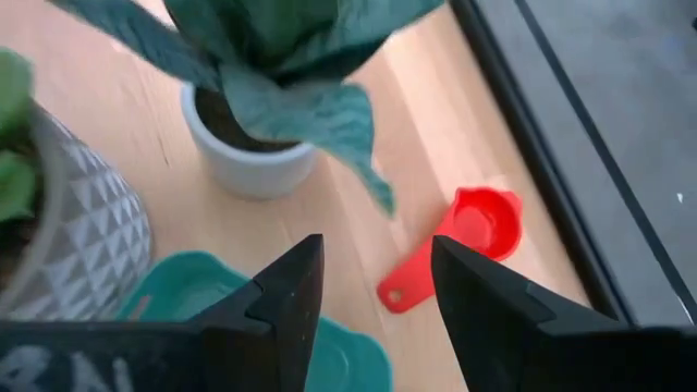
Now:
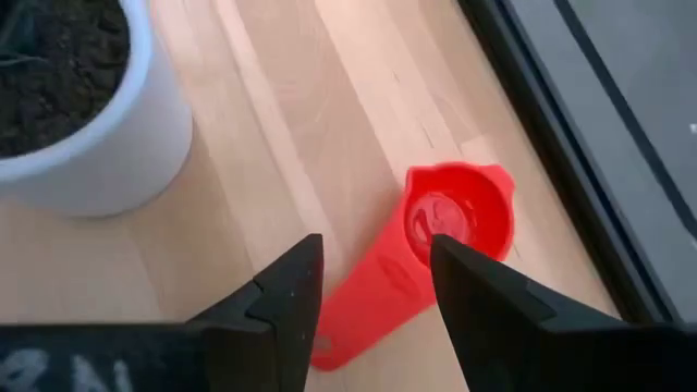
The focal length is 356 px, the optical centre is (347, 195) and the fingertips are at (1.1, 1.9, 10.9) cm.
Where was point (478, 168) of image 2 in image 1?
[500, 192]
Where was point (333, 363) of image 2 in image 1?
[401, 307]
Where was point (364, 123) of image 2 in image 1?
[425, 159]
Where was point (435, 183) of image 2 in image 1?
[472, 199]
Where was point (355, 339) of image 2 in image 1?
[417, 292]
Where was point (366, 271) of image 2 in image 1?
[424, 253]
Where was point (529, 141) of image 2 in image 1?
[533, 182]
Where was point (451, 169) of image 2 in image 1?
[483, 191]
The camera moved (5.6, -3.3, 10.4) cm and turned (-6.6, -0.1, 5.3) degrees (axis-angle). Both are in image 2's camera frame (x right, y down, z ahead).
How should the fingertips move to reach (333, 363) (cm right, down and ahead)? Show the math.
In image 1: (401, 307)
Lens distortion: small
With the camera's turn undone = (401, 307) rotated by (6.6, 0.1, -5.3) degrees = (408, 258)
Parallax in y = 258 − 363 = -105 px
Pixels from centre = 258 − 195 = 63 px
Depth = (focal length × move down − pixels from centre × move ahead) ÷ parallax = (356 × (-3.3) − 63 × 10.4) ÷ (-105) = (-1174.8 − 655.2) ÷ (-105) = -1830 ÷ (-105) = 17.4 cm
Right of the camera = (x − centre x) × depth ÷ focal length = (333 − 347) × 17.4 ÷ 356 = -0.7 cm
Down from the camera = (y − centre y) × depth ÷ focal length = (363 − 195) × 17.4 ÷ 356 = 8.2 cm
From the fingertips = (right, down, depth) − fingertips = (-0.7, 8.2, 17.4) − (1.1, 1.9, 10.9) = (-1.8, 6.3, 6.5) cm
If I closed now, would that point be between the fingertips? no
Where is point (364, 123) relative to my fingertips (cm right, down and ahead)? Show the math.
In image 1: (425, 159)
Lens distortion: small
With the camera's turn undone = (425, 159) rotated by (6.6, 0.1, -5.3) degrees = (422, 110)
Parallax in x = 422 − 364 = 58 px
Pixels from centre = 422 − 347 = 75 px
Depth = (focal length × move right − pixels from centre × move ahead) ÷ parallax = (356 × 5.6 − 75 × 10.4) ÷ 58 = (1993.6 − 780) ÷ 58 = 1213.6 ÷ 58 = 20.9 cm
Right of the camera = (x − centre x) × depth ÷ focal length = (364 − 347) × 20.9 ÷ 356 = 1.0 cm
Down from the camera = (y − centre y) × depth ÷ focal length = (123 − 195) × 20.9 ÷ 356 = -4.2 cm
From the fingertips = (right, down, depth) − fingertips = (1.0, -4.2, 20.9) − (1.1, 1.9, 10.9) = (-0.1, -6.1, 10.0) cm
If I closed now, would that point be between the fingertips? no
